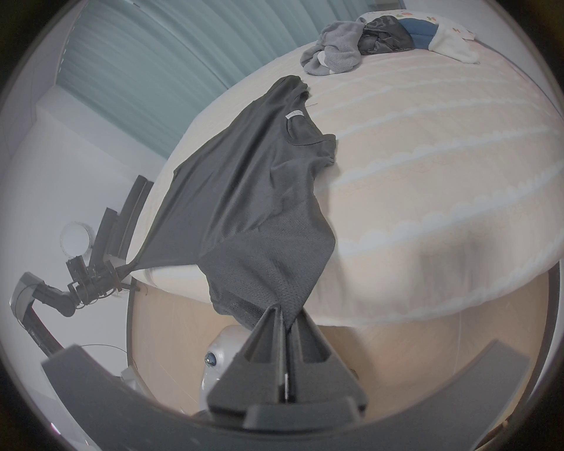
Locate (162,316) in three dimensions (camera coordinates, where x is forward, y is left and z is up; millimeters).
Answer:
(996, 1040, -800)

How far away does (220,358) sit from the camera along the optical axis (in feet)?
1.035

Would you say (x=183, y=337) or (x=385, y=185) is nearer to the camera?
(x=385, y=185)

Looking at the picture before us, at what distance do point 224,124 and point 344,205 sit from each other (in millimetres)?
527

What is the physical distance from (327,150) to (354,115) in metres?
0.092

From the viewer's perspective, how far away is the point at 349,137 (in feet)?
0.564

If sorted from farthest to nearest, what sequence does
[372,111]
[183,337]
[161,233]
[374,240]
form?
1. [183,337]
2. [161,233]
3. [372,111]
4. [374,240]

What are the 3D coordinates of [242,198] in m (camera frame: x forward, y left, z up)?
(0.198, 0.051, 0.036)

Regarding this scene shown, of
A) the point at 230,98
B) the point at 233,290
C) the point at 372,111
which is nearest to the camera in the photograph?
the point at 233,290

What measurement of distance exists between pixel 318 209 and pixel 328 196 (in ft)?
0.083

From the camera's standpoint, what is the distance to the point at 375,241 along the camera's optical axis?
119mm

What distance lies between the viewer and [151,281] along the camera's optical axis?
14.22 inches

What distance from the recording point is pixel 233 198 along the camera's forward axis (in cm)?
20.5

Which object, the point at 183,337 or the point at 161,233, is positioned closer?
the point at 161,233

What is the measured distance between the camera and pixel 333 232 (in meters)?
0.141

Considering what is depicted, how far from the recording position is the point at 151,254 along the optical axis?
33.2cm

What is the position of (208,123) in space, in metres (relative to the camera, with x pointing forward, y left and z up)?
(0.632, 0.368, 0.514)

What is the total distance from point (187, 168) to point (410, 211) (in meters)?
0.508

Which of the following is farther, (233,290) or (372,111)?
(372,111)

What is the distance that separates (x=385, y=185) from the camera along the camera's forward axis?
0.130 meters

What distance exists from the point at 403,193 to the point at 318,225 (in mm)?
89

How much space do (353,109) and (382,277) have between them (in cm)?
23.9

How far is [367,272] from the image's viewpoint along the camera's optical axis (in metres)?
0.114
